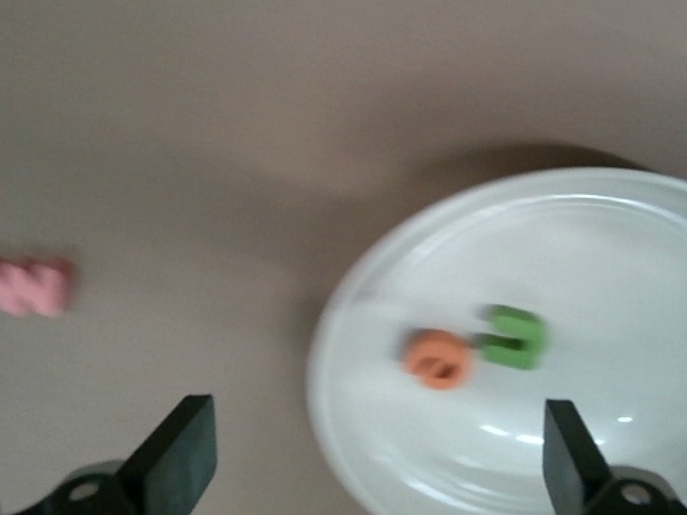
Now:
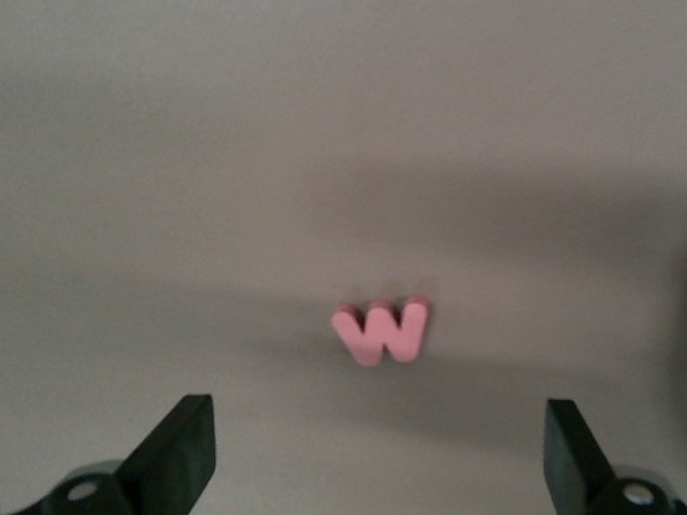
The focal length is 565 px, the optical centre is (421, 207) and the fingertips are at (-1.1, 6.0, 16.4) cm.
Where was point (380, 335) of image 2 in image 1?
[22, 288]
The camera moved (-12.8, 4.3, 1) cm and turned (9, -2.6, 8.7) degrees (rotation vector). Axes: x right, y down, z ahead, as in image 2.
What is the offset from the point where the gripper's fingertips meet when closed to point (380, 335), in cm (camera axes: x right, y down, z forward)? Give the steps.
In image 1: (22, 288)
Lens distortion: small
With the camera's turn undone = (22, 288) rotated by (-9, 2.6, -8.7) degrees = (67, 437)
Shift in x = 67 - 380 = -313 px
Pixels from centre = 67 - 421 = -354 px
Depth = (focal length * move right - pixels from centre * move ahead) / shift = (565 * (-12.8) - (-354) * 1) / (-313) = (-7232 - (-354)) / (-313) = -6878 / (-313) = 22.0 cm
Right of the camera = (x - centre x) * depth / focal length = (380 - 421) * 22.0 / 565 = -1.6 cm
Down from the camera = (y - centre y) * depth / focal length = (335 - 207) * 22.0 / 565 = 5.0 cm
Offset = (right, down, depth) - fingertips = (-1.6, 5.0, 22.0) - (-1.1, 6.0, 16.4) = (-0.5, -1.0, 5.6) cm
Would the fingertips close on that exact spot? no
